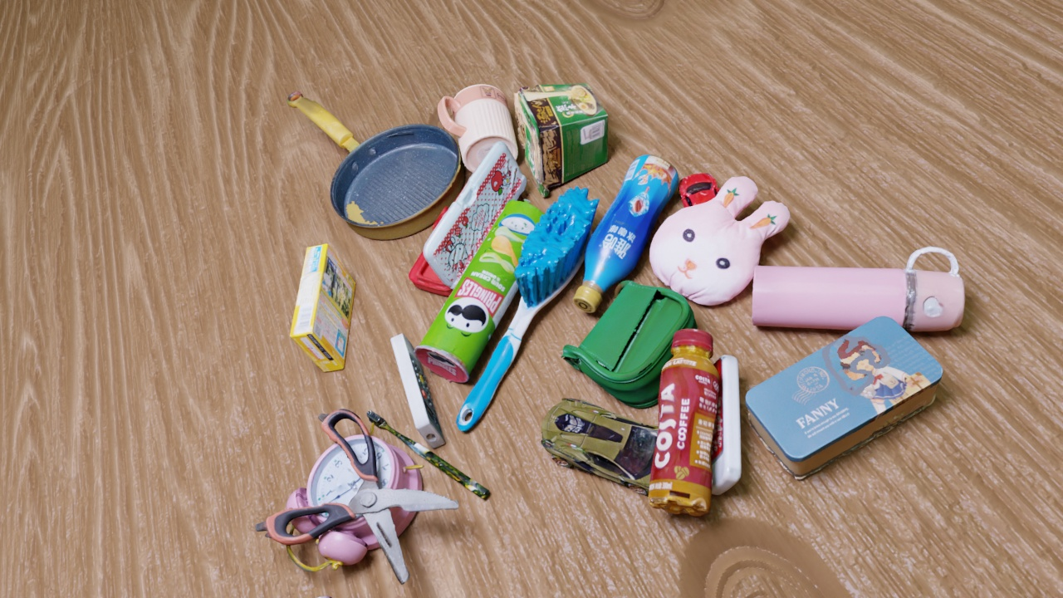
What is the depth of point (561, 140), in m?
0.970
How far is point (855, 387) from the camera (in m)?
0.703
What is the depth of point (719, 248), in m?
0.843
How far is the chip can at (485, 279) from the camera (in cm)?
92.1
